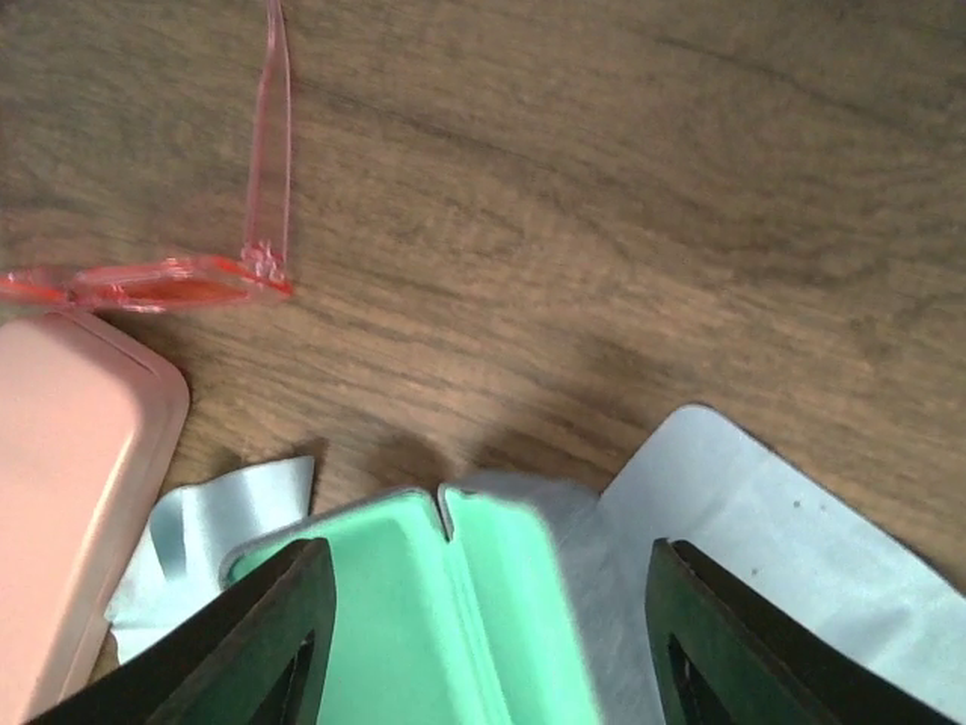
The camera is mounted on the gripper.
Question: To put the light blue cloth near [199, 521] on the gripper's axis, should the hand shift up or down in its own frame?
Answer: down

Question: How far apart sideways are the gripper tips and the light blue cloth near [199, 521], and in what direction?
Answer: left 4.1in

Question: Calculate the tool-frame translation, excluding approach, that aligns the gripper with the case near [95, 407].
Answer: left 5.3in, down 1.0in

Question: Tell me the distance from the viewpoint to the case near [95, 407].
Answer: 7.8in

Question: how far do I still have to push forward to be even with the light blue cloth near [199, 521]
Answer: 3.8in

